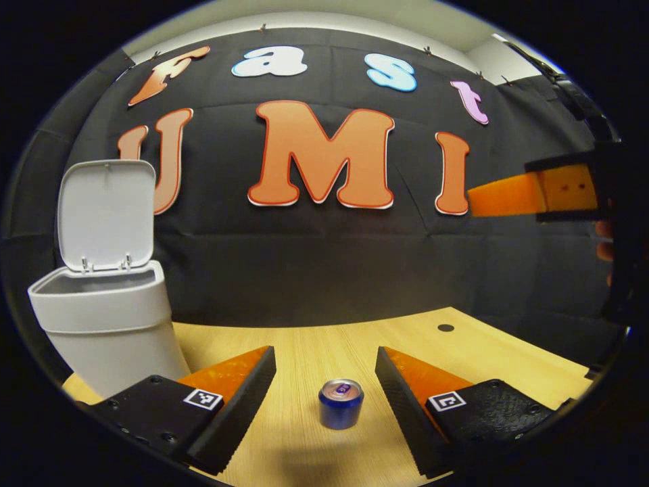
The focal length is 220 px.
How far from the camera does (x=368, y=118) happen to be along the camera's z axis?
1.650 ft

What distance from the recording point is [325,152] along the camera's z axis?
1.654ft

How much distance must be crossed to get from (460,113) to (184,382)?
0.957 m

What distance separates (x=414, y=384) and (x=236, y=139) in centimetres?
60.1

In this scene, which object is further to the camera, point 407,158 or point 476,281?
point 476,281

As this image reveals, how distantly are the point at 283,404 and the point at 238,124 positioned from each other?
2.396 ft

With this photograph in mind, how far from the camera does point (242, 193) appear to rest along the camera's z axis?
1.621ft

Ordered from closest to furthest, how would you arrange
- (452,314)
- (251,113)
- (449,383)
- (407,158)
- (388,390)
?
(449,383) < (388,390) < (251,113) < (407,158) < (452,314)

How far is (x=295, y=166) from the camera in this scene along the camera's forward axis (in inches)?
19.66

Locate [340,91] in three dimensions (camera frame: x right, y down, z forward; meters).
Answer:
(0.046, -0.501, 0.483)

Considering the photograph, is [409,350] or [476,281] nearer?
[409,350]

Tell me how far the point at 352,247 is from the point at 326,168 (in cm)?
24.8

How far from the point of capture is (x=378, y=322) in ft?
2.127

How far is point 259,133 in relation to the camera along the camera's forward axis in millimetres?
467

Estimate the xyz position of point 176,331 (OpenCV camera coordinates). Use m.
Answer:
(-0.464, 0.309, 0.507)

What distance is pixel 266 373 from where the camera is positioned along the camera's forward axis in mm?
112

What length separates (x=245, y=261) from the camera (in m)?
0.537
